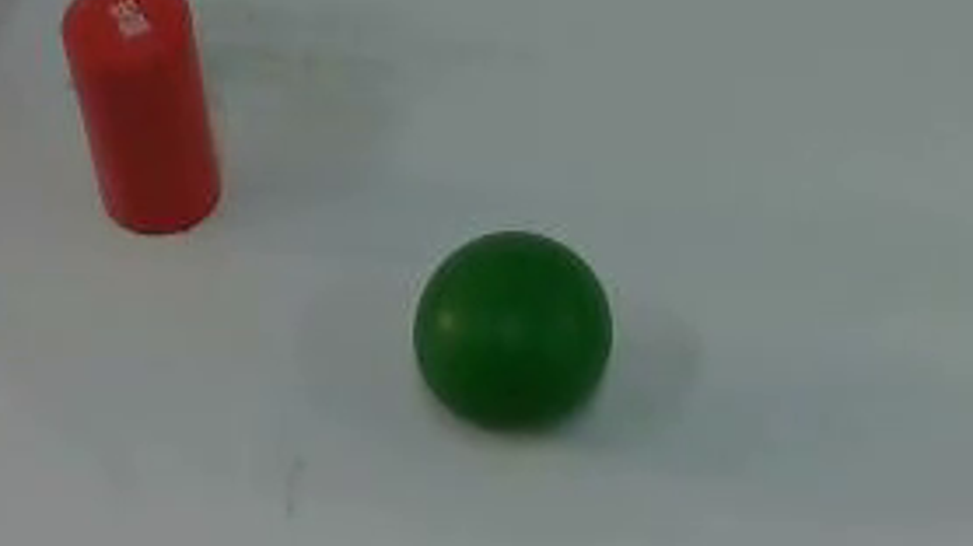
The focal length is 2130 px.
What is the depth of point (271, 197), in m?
0.520
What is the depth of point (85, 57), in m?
0.469
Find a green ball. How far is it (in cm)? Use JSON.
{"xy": [512, 320], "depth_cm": 45.2}
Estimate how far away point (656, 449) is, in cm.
47.1
